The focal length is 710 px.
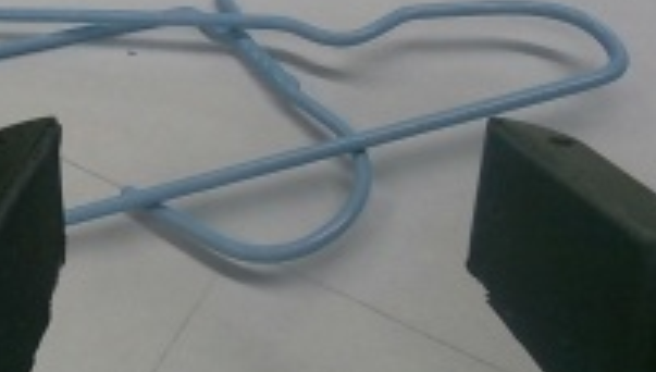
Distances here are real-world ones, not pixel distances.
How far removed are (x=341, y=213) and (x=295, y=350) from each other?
0.118 ft

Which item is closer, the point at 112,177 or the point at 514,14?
the point at 112,177

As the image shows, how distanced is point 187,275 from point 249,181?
0.031m

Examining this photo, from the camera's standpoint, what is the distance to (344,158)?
194 mm

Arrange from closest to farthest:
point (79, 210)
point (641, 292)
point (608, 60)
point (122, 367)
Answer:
1. point (641, 292)
2. point (122, 367)
3. point (79, 210)
4. point (608, 60)

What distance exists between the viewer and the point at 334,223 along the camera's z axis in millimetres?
180

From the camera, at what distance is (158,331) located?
0.169 meters

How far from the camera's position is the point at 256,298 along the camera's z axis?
173 mm

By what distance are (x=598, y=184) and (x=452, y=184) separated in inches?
3.98

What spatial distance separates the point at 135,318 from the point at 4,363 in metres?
0.102

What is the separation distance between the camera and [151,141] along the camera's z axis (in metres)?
0.200

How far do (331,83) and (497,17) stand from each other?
5.4cm

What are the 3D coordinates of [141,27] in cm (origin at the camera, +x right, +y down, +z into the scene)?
(-6.1, -5.2, 22.3)

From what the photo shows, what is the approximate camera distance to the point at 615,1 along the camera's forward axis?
0.716 feet

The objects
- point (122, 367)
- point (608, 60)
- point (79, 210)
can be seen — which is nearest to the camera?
point (122, 367)

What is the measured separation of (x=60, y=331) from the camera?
0.557 ft

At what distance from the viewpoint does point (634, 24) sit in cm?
21.3

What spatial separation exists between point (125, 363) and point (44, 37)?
116 mm

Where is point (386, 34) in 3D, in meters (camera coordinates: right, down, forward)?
(0.017, -0.046, 0.217)

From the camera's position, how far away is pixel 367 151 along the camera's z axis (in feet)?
0.639

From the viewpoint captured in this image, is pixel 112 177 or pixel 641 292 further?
pixel 112 177

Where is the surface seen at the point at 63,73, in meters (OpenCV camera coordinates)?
(-0.085, -0.036, 0.216)

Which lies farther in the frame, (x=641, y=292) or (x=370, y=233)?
(x=370, y=233)
